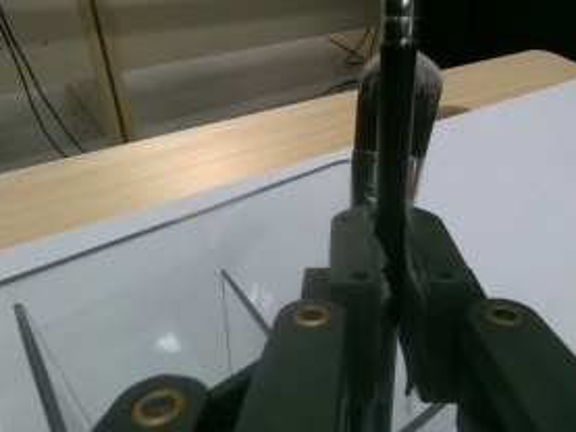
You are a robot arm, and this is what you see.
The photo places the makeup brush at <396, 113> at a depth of 0.08 metres.
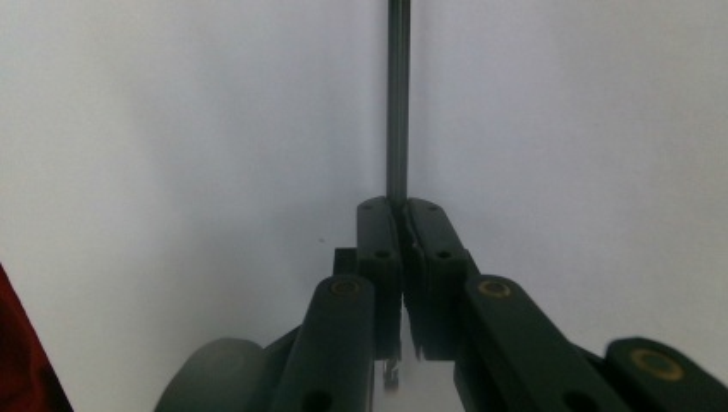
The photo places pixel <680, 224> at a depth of 0.11 metres.
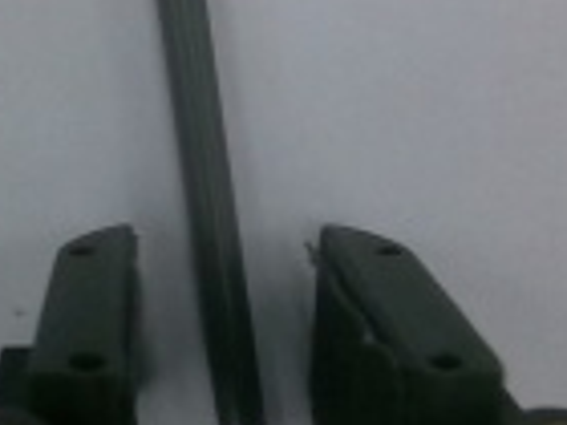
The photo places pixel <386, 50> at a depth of 0.11 metres.
